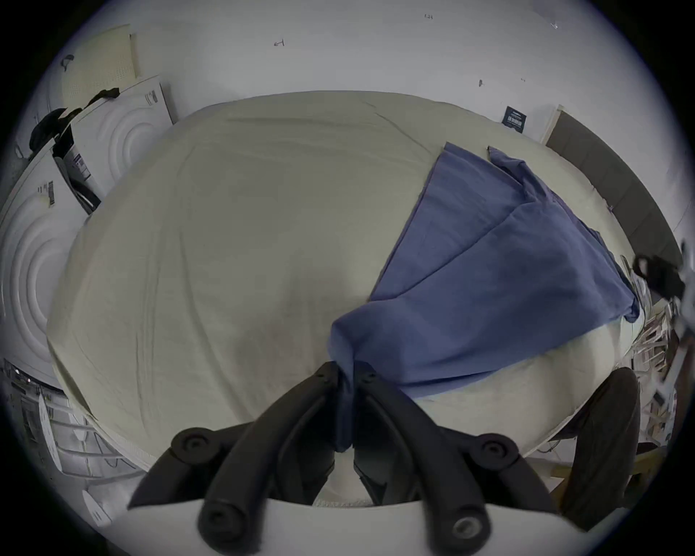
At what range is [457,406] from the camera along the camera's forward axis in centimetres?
11.8

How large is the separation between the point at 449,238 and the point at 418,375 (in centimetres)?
13.6

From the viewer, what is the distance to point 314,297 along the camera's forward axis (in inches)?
6.20

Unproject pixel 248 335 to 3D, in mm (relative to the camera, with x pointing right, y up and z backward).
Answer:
(-75, -43, -139)

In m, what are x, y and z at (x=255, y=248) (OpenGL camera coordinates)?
(-0.087, 0.029, -0.179)

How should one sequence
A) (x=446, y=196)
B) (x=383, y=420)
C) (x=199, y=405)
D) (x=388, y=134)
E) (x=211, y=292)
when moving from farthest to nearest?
1. (x=388, y=134)
2. (x=446, y=196)
3. (x=211, y=292)
4. (x=199, y=405)
5. (x=383, y=420)

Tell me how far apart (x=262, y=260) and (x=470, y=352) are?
19.1cm

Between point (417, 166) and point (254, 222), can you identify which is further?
point (417, 166)

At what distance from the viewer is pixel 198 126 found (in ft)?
1.370

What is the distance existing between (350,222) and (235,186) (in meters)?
0.167

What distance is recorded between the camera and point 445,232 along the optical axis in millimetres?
193

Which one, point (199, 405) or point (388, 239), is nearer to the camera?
point (199, 405)

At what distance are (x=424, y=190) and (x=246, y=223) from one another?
0.689ft

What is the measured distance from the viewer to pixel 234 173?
9.60 inches

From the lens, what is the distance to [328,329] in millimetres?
146

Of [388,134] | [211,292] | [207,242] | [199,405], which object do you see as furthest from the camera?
[388,134]

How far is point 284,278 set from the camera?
0.538 feet

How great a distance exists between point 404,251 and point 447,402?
0.433 feet

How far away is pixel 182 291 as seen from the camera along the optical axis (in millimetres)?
154

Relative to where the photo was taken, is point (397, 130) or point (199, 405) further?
point (397, 130)

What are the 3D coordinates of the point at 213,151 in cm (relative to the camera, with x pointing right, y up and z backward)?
(-25.9, 24.6, -29.0)

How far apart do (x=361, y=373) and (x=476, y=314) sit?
119 millimetres

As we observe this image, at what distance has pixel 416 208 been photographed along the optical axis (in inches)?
8.29
